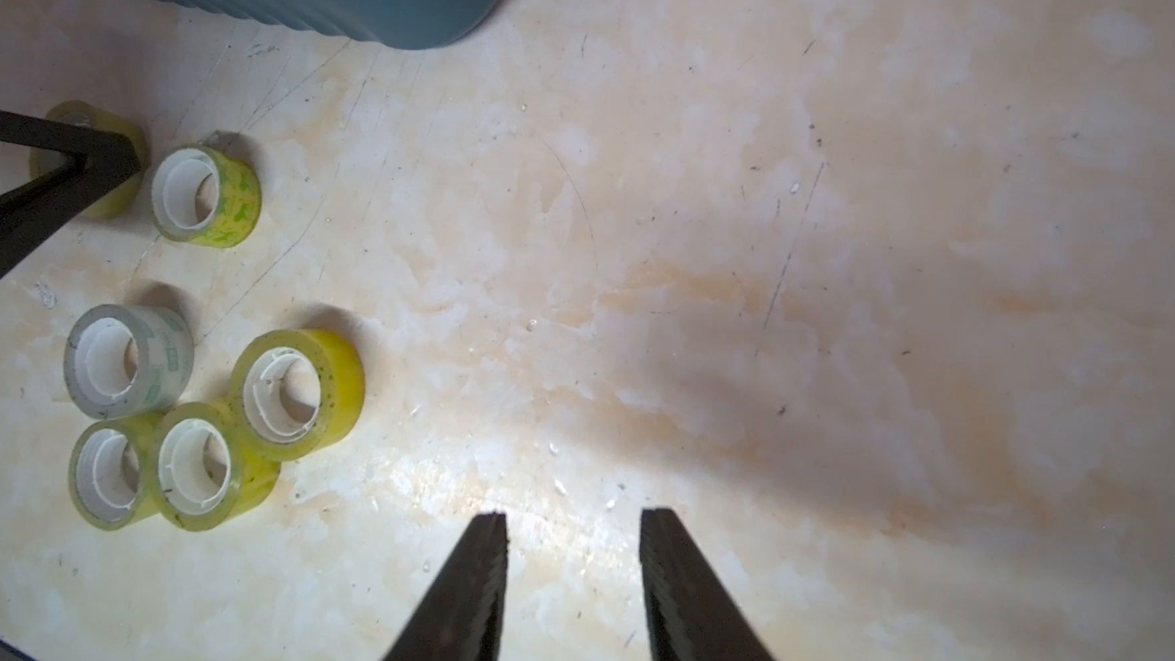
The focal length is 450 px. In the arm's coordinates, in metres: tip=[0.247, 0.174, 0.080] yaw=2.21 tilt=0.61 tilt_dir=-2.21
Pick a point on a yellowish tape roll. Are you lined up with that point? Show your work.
Yellowish tape roll: pixel (287, 354)
Spot straight below the gripper: (604, 465)
Error right in the picture ≈ -0.127 m
Error up in the picture ≈ 0.037 m
Picture right, in the arm's axes = (cos(yaw), sin(yaw)) = (cos(2.21), sin(2.21)) = (-0.597, 0.803)
Picture up, in the arm's axes = (-sin(yaw), cos(yaw)) = (-0.803, -0.597)
Move = error right × picture right + error up × picture up = -0.127 × (-0.597, 0.803) + 0.037 × (-0.803, -0.597) = (0.046, -0.124) m
Target = tip + move = (0.247, 0.174) + (0.046, -0.124) = (0.293, 0.050) m
Distance to move = √(0.046² + (-0.124)²) = 0.132 m
Lined up (within 0.02 m)? 0.132 ≥ 0.02, so no
